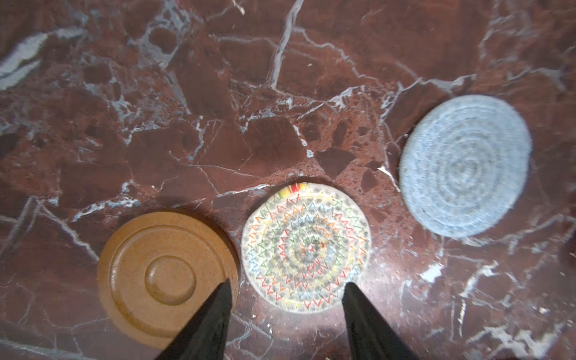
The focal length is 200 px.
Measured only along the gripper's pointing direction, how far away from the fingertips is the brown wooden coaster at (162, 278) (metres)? 0.05 m ahead.
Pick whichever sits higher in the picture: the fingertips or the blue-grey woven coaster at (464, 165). The blue-grey woven coaster at (464, 165) is higher in the picture.
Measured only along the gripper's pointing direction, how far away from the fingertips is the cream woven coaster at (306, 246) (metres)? 0.06 m ahead.
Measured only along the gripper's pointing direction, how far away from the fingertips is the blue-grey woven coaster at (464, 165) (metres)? 0.09 m ahead.
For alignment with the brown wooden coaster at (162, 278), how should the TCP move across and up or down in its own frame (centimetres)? Move 10 cm to the left and 5 cm down.
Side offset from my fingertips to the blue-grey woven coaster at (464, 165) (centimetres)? From here, 14 cm to the right.
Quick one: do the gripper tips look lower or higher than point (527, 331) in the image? In the image, the gripper tips appear higher than point (527, 331).
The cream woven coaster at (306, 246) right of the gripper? yes
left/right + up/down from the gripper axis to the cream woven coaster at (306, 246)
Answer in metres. The sideways and vertical offset from the gripper's axis to the cream woven coaster at (306, 246) is 0.02 m to the right and 0.03 m down.
